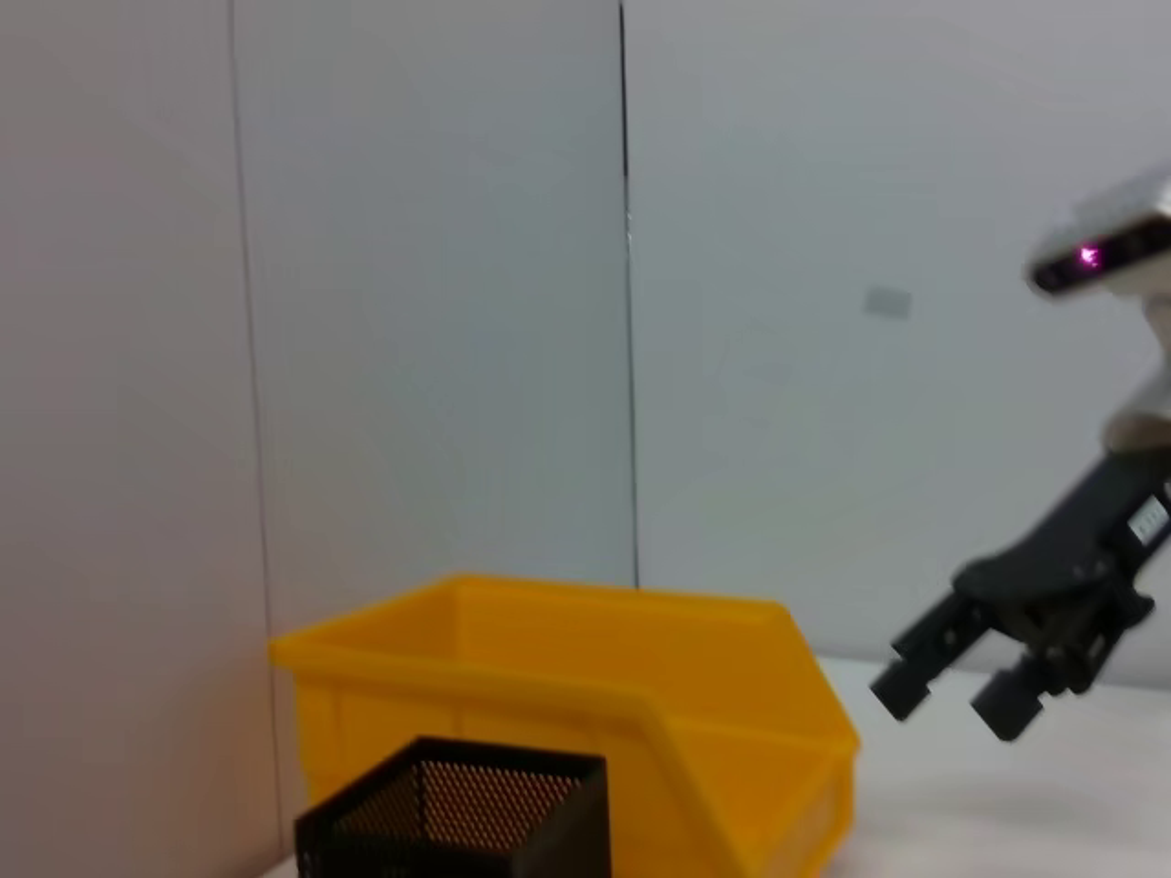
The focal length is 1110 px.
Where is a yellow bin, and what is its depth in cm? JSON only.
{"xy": [701, 695], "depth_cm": 52.3}
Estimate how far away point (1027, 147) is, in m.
0.74
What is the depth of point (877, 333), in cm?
79.6
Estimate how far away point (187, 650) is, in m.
0.50
